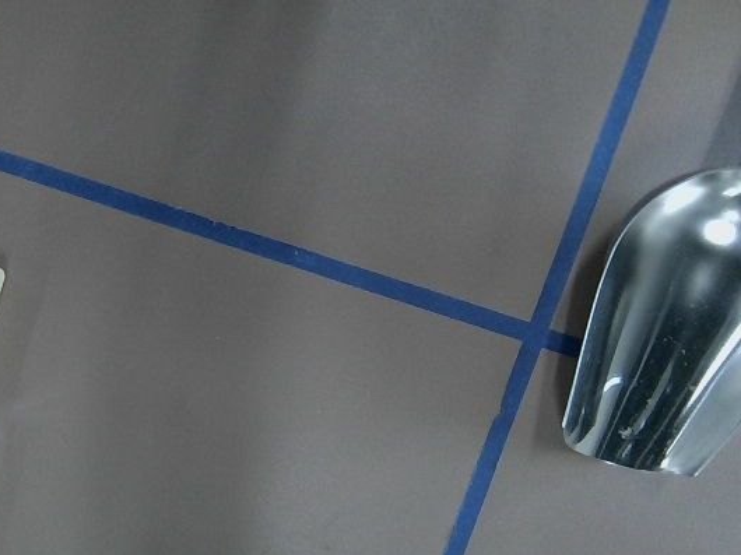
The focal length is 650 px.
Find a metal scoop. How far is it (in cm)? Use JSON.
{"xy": [660, 329], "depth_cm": 29.2}
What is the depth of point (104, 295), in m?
0.327
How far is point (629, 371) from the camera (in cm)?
29.9
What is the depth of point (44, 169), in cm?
32.2
